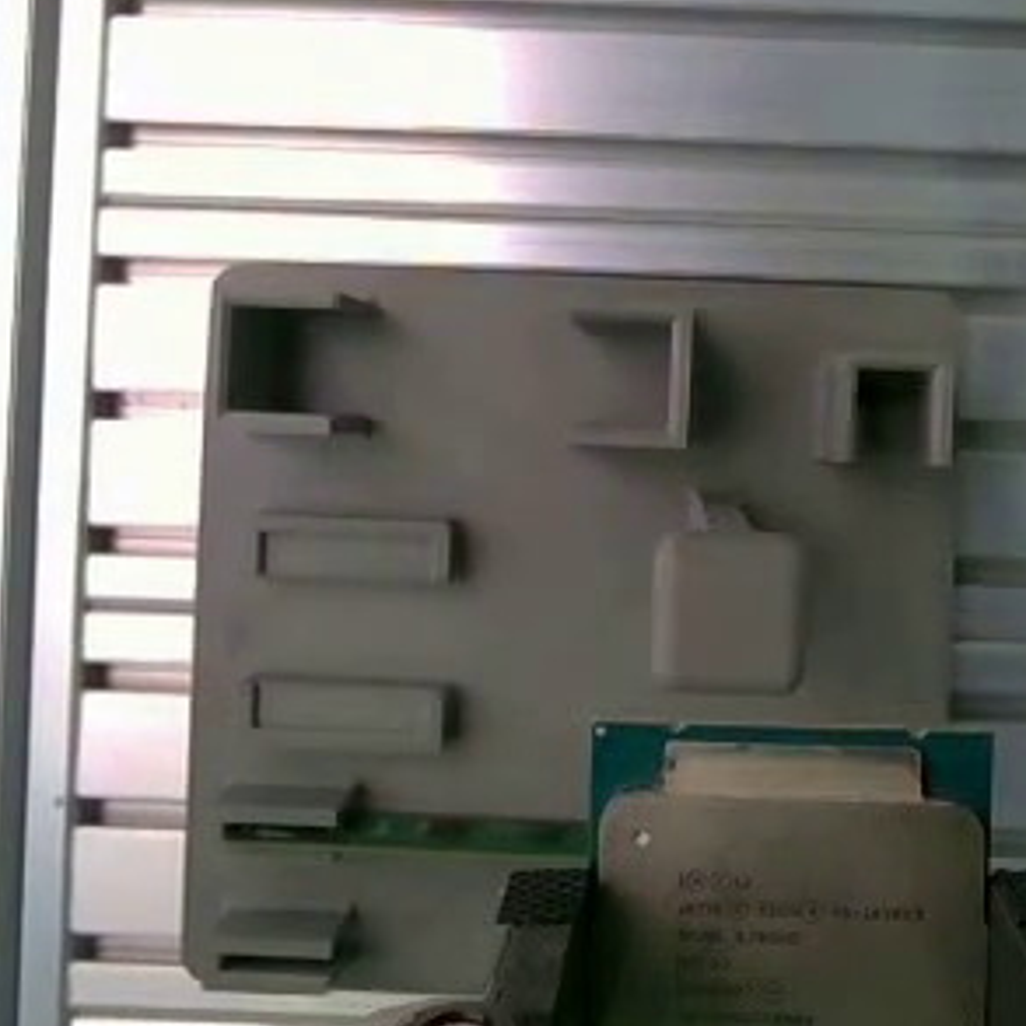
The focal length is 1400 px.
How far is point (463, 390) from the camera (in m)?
0.402
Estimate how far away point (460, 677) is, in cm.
40.0
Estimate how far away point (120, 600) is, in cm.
40.9
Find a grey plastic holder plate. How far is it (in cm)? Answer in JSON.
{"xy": [516, 505], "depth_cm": 40.1}
